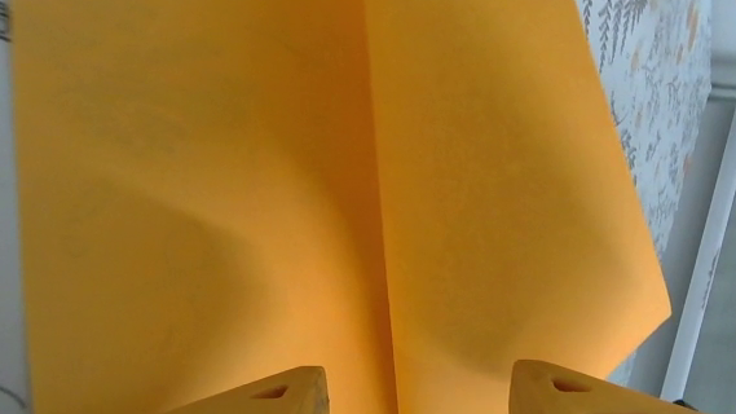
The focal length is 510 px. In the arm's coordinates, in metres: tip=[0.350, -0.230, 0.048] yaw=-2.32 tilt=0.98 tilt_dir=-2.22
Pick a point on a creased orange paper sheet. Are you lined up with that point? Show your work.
Creased orange paper sheet: at (254, 67)
Going straight down, the gripper lands at: (283, 326)
Error right in the image: about 0.000 m
Error up in the image: about 0.056 m
Image right, in the arm's axes = (cos(yaw), sin(yaw)) = (cos(-2.32), sin(-2.32)) = (-0.681, -0.732)
Image up, in the arm's axes = (-sin(yaw), cos(yaw)) = (0.732, -0.681)
Move = error right * image right + error up * image up = 0.000 * (-0.681, -0.732) + 0.056 * (0.732, -0.681) = (0.041, -0.038) m
New position = tip + move = (0.350, -0.230) + (0.041, -0.038) = (0.391, -0.268) m
Length of the move = sqrt(0.041^2 + (-0.038)^2) = 0.056 m
Lined up (within 0.02 m)? 0.056 >= 0.02, so no
